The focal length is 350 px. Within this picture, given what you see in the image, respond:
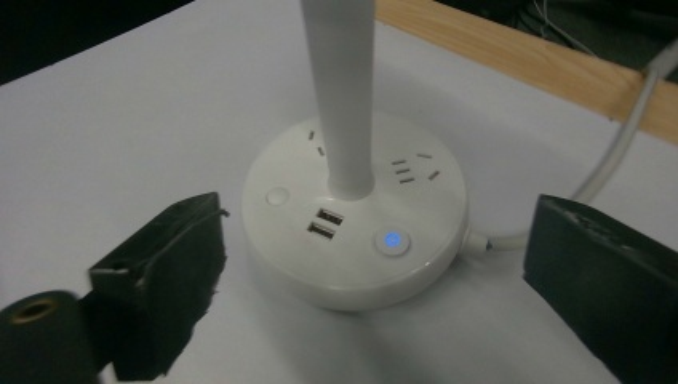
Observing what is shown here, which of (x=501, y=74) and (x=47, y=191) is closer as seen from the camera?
(x=47, y=191)

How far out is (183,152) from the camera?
0.24 meters

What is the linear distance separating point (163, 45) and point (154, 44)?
0.041 ft

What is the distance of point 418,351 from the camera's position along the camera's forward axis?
0.16m

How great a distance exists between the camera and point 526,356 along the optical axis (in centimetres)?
15.2

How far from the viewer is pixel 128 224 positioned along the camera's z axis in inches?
8.24

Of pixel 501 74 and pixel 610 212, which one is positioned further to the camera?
pixel 501 74

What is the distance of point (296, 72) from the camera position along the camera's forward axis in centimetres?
28.9

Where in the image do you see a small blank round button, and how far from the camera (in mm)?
[277, 196], 177 mm

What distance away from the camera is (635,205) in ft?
0.63

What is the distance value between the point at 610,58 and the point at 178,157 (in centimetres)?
158.2

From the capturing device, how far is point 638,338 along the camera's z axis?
6.2cm

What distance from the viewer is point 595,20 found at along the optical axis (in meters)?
1.42

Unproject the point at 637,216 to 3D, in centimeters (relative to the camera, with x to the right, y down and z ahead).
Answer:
(16.3, 1.4, 18.8)

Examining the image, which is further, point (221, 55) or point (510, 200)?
point (221, 55)

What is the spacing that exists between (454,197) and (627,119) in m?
0.15

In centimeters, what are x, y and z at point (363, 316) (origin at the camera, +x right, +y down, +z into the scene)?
(1.2, 6.0, 16.7)
